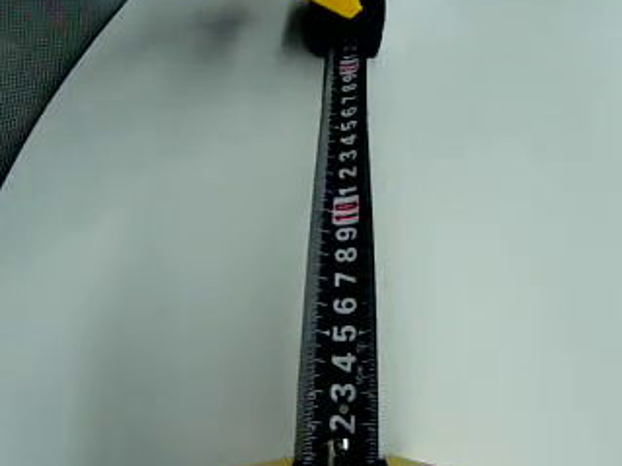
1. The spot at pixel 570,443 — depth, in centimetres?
11.6 centimetres
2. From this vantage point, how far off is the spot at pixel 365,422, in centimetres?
11.4 centimetres
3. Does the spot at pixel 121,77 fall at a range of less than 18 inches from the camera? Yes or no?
yes
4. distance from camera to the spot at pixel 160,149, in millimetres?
213 millimetres
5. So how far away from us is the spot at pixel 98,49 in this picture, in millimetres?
293 millimetres
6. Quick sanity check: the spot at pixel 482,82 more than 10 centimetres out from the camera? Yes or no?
yes
